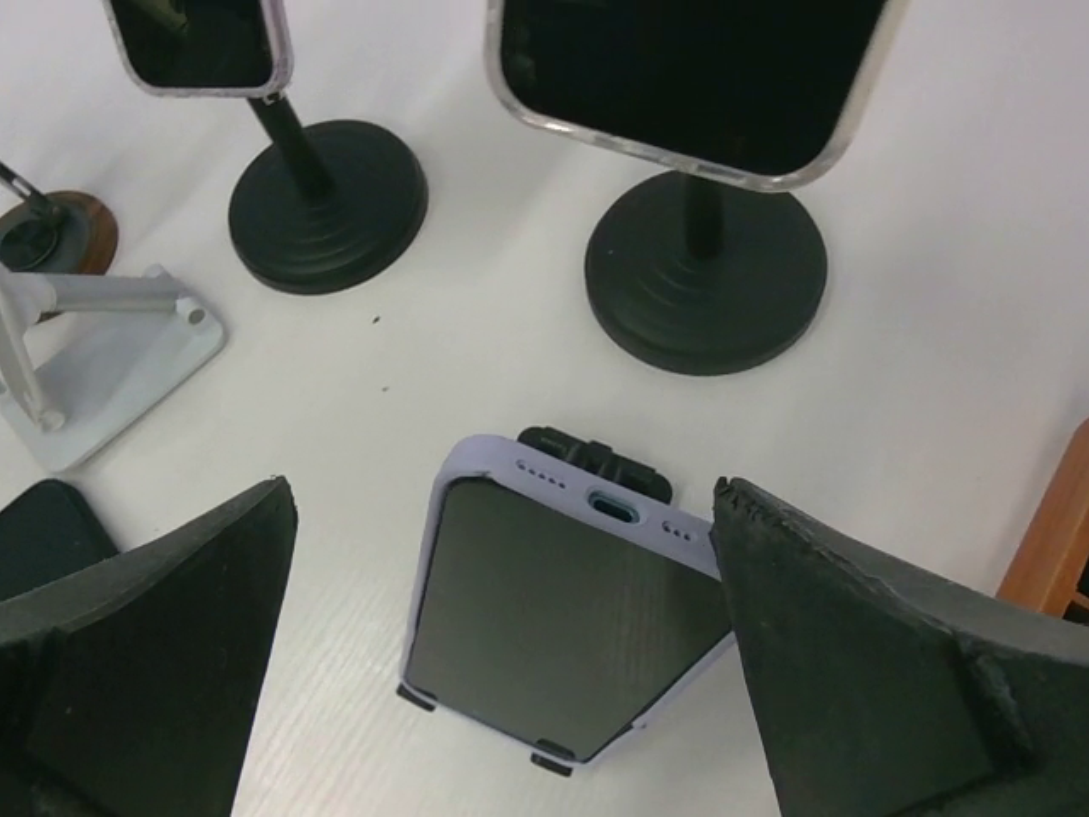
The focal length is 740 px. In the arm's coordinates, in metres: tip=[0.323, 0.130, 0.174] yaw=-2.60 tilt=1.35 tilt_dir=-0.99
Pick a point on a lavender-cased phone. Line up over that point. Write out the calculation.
Lavender-cased phone: at (558, 622)
Going straight down, the gripper lands at: (515, 521)
Offset right in the image ≈ 0.006 m
Offset up in the image ≈ -0.015 m
Image right, in the arm's axes = (cos(yaw), sin(yaw)) = (cos(-2.60), sin(-2.60)) = (-0.857, -0.516)
Image up, in the arm's axes = (-sin(yaw), cos(yaw)) = (0.516, -0.857)
Move = offset right · image right + offset up · image up = 0.006 · (-0.857, -0.516) + (-0.015) · (0.516, -0.857) = (-0.013, 0.010) m
Goal = tip + move = (0.323, 0.130) + (-0.013, 0.010) = (0.310, 0.140) m
Length of the move = √((-0.013)² + 0.010²) = 0.016 m
Lined up to begin with (within 0.02 m)? 0.016 < 0.02, so yes
